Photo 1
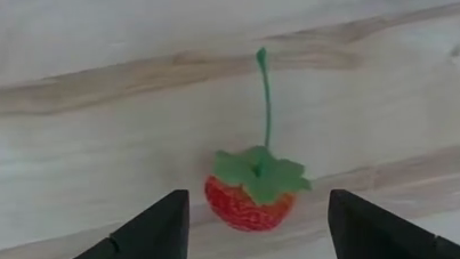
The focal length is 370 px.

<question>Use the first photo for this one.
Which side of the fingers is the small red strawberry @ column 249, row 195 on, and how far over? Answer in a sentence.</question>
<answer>It's 0.004 m left.</answer>
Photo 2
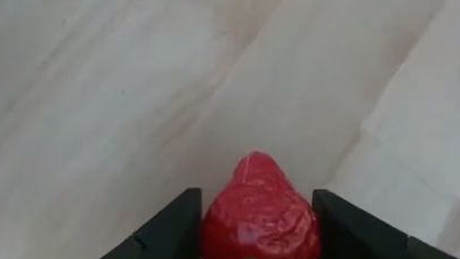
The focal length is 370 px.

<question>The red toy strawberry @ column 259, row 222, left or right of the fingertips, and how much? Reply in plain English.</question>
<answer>Roughly 0.003 m left for the red toy strawberry @ column 259, row 222.</answer>
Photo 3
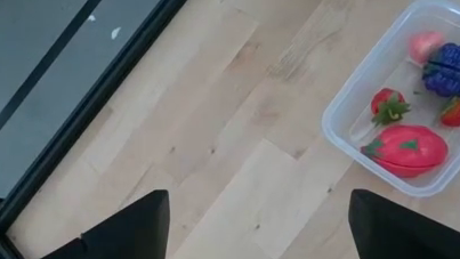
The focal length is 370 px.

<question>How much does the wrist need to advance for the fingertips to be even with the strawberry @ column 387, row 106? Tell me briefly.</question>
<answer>Around 0.249 m forward.</answer>
